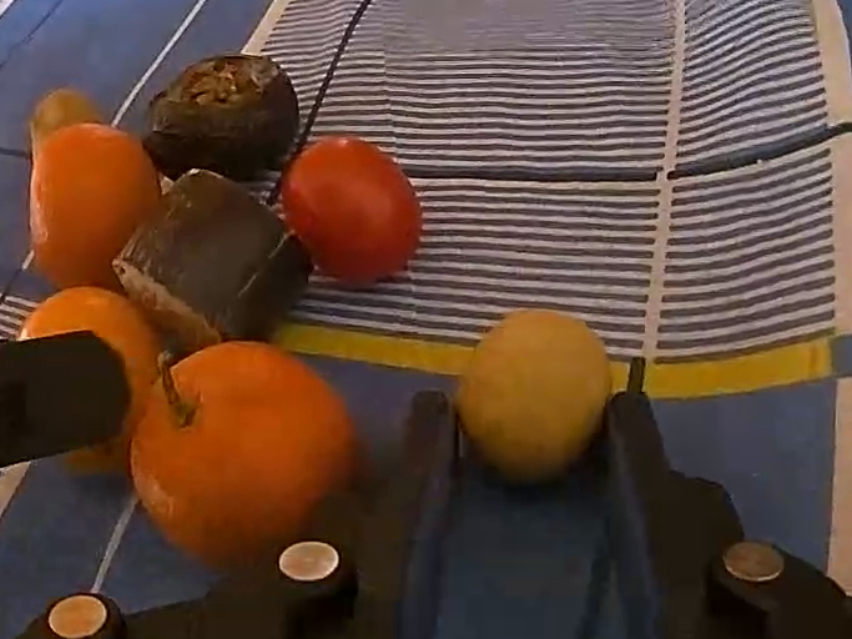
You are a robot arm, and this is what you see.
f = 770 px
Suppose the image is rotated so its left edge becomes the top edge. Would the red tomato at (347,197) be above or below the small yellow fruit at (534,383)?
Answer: above
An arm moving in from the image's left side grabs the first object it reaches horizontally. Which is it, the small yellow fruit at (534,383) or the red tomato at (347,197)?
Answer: the red tomato
